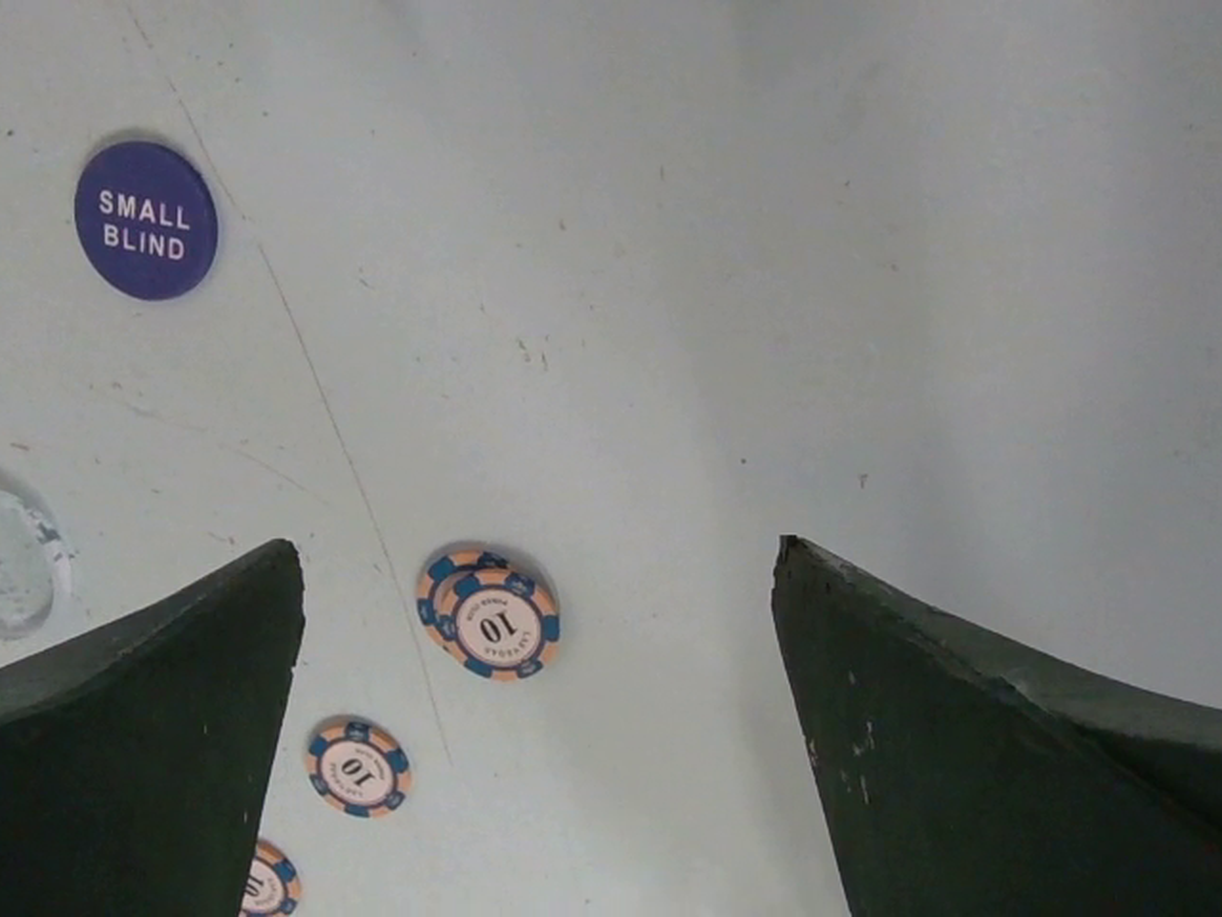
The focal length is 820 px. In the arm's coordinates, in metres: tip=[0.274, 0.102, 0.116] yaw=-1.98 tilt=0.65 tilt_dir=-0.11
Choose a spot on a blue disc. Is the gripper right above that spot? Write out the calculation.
Blue disc: pixel (142, 209)
Going straight down, the gripper lands at: (614, 428)
Offset right in the picture ≈ -0.146 m
Offset up in the picture ≈ 0.064 m
Picture right, in the arm's axes = (cos(yaw), sin(yaw)) = (cos(-1.98), sin(-1.98)) = (-0.398, -0.917)
Picture up, in the arm's axes = (-sin(yaw), cos(yaw)) = (0.917, -0.398)
Move = offset right * picture right + offset up * picture up = -0.146 * (-0.398, -0.917) + 0.064 * (0.917, -0.398) = (0.117, 0.108) m
Target = tip + move = (0.274, 0.102) + (0.117, 0.108) = (0.391, 0.210) m
Length of the move = sqrt(0.117^2 + 0.108^2) = 0.159 m
Lined up (within 0.02 m)? 0.159 >= 0.02, so no
